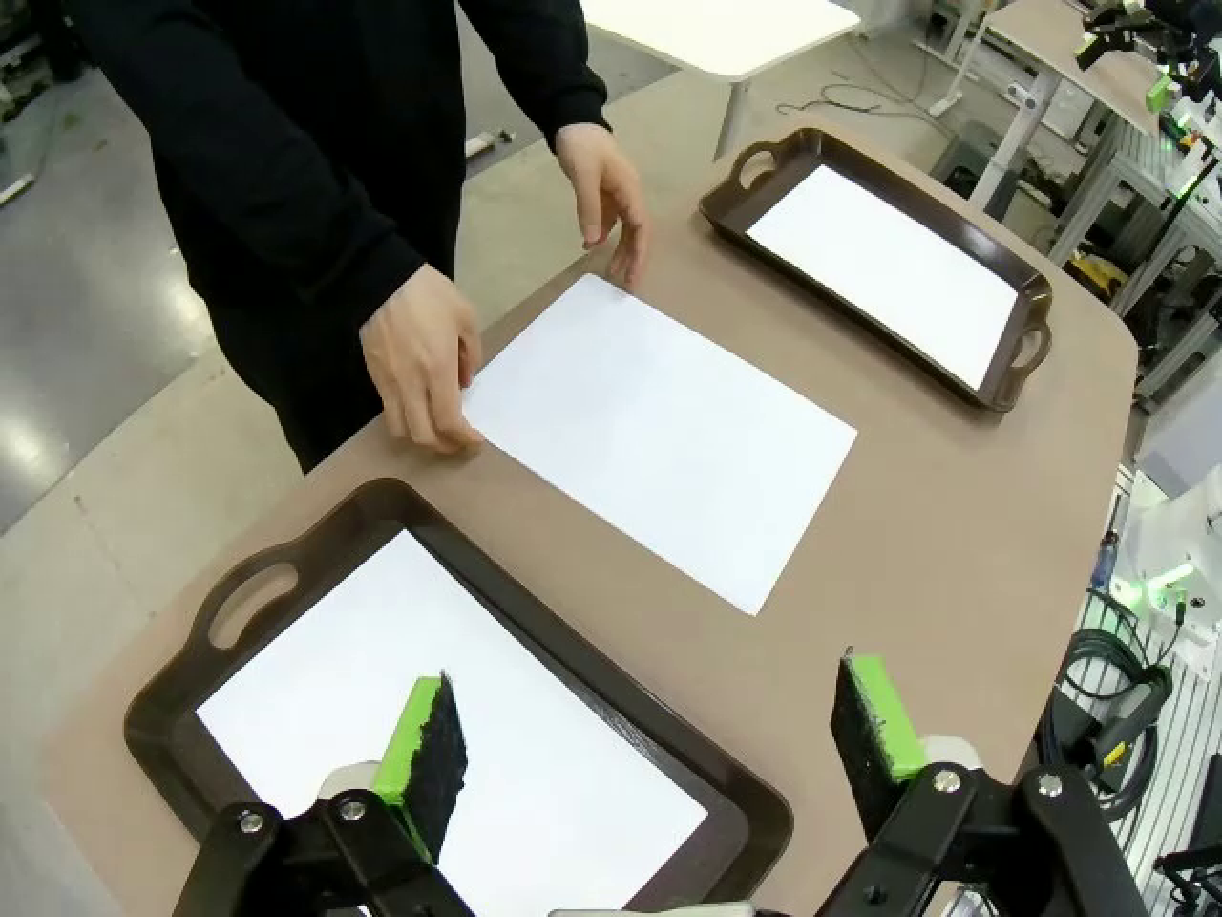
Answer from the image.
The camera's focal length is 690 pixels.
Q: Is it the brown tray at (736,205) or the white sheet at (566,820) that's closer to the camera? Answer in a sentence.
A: In the comparison between the brown tray at (736,205) and the white sheet at (566,820), the closer to the camera is the white sheet.
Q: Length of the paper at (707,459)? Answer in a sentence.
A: Along its longest axis, the paper at (707,459) measures 30.0 centimeters.
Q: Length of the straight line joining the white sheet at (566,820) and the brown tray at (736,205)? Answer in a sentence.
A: The brown tray at (736,205) lies at a distance from the white sheet at (566,820) of about 63.6 centimeters.
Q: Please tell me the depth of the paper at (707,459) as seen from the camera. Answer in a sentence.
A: The z-distance from the camera to the paper at (707,459) is 56.7 centimeters.
